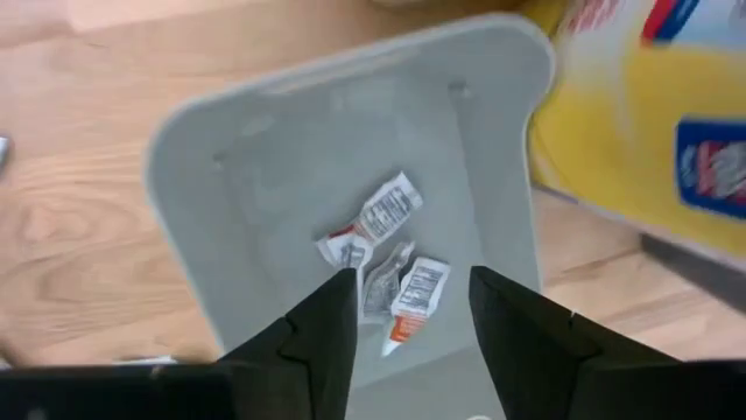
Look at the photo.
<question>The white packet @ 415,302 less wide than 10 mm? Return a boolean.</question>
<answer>False</answer>
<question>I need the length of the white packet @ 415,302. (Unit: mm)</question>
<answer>close to 61 mm</answer>
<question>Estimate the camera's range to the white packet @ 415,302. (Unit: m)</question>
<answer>0.230 m.</answer>
